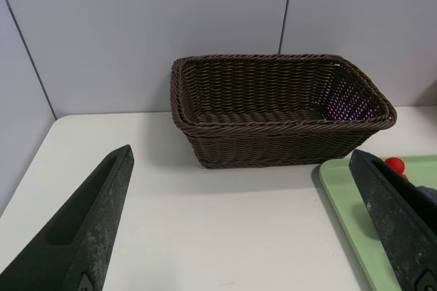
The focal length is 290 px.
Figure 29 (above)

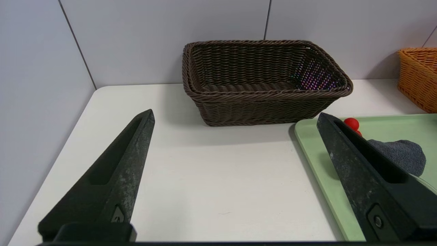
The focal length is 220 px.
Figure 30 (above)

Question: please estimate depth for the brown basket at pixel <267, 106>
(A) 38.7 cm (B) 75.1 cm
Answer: A

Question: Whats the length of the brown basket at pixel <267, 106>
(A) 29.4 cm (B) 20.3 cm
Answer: A

